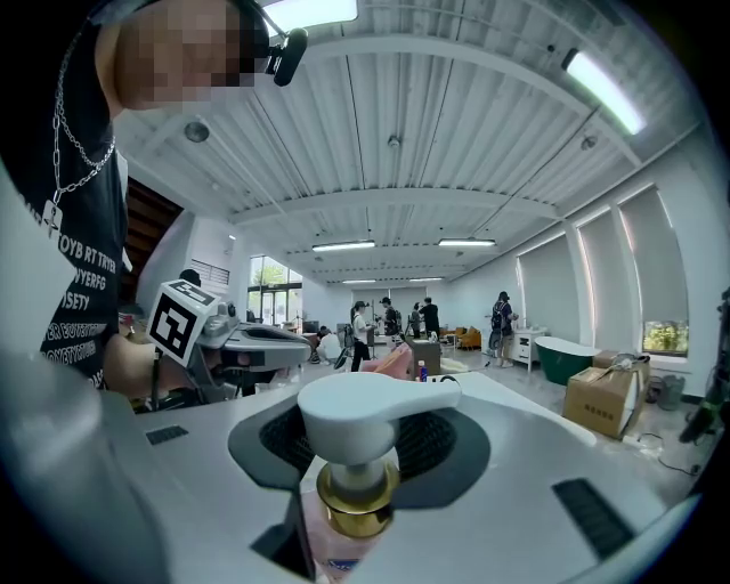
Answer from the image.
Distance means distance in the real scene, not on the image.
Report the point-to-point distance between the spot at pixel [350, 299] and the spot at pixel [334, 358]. 7.8 ft
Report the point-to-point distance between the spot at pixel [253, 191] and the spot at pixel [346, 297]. 15.1 ft
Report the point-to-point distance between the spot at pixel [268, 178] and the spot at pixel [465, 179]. 8.1 ft
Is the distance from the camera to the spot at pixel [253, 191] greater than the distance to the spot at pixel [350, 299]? No
